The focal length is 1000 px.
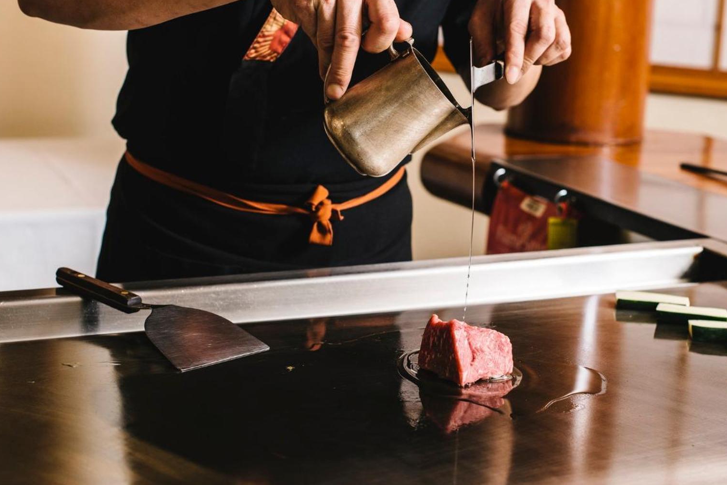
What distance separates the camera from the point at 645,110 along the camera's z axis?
2774 millimetres

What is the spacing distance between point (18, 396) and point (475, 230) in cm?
287

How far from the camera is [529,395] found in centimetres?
103

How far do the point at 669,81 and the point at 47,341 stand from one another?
9.95ft

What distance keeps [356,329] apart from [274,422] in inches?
11.2

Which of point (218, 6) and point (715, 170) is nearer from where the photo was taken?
point (218, 6)

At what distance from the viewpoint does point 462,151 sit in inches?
95.2

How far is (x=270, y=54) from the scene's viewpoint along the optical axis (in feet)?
4.55

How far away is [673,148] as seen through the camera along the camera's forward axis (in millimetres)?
2570

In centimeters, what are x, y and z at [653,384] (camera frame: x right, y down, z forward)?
(31, 15, 106)

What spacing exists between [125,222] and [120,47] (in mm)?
2081

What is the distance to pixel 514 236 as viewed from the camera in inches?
82.8

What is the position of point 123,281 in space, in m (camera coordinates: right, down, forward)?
(-0.37, 0.06, 1.57)

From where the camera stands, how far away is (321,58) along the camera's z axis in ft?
3.53

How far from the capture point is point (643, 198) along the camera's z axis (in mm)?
1871

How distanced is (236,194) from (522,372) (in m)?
0.55

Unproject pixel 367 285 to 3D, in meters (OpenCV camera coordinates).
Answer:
(0.01, 0.06, 1.30)

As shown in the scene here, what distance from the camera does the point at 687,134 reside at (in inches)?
111

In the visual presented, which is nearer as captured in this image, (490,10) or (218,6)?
(218,6)

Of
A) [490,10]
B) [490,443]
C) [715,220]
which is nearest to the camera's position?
[490,443]

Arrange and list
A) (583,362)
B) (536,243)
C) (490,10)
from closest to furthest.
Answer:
1. (583,362)
2. (490,10)
3. (536,243)

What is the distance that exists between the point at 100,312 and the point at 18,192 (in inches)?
59.0

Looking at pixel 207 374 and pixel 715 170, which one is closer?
pixel 207 374
